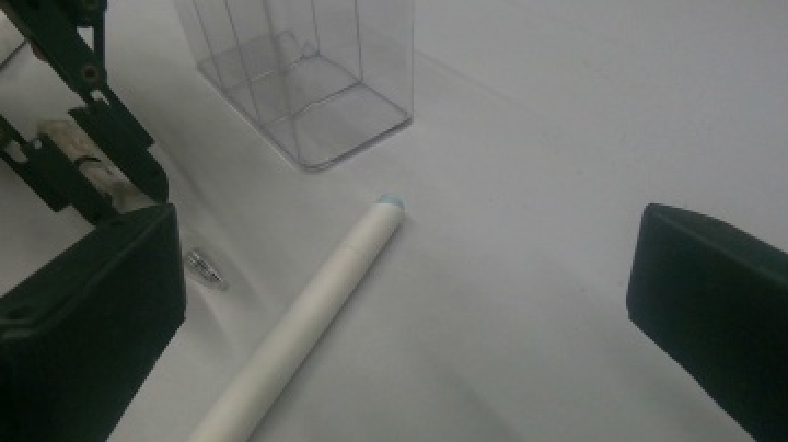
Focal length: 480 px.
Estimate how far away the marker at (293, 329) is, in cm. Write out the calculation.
True size ≈ 1.2 cm
Endpoints: (281, 320), (314, 346)
Size in the image = √((314 − 281)² + (346 − 320)²) = 42 px
Depth = focal length × true size ÷ size in the image = 480 × 1.2 ÷ 42 = 13.7 cm
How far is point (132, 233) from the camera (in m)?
0.072
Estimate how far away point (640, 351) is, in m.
0.135
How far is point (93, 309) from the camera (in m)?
0.062
